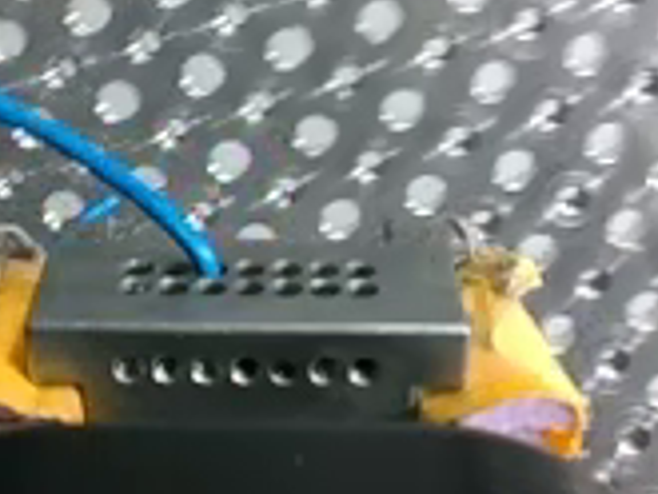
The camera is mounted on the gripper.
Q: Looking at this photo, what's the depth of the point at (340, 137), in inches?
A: 11.6 inches
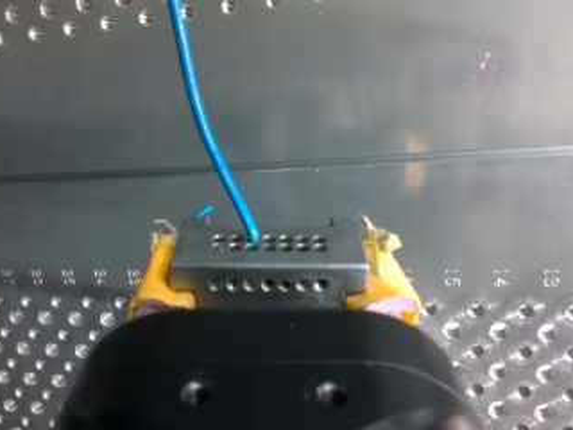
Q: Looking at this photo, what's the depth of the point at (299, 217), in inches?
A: 10.9 inches
